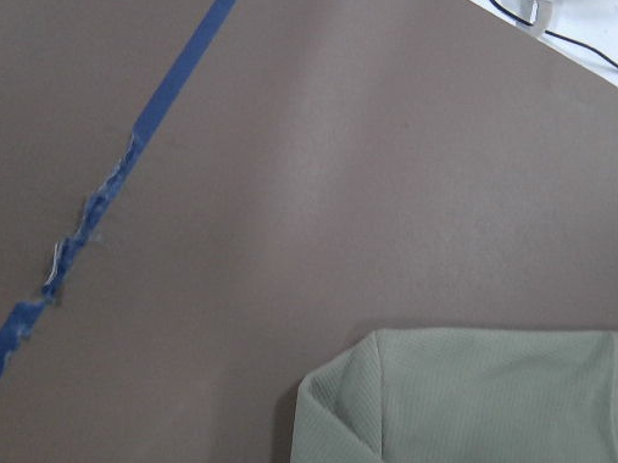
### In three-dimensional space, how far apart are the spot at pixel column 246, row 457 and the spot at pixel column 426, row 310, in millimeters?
Approx. 111 mm

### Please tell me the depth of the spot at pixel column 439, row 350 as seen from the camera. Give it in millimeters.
Approx. 276 mm

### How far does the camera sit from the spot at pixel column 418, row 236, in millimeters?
Approx. 297 mm

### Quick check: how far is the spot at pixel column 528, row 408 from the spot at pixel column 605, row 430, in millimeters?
Approx. 47 mm

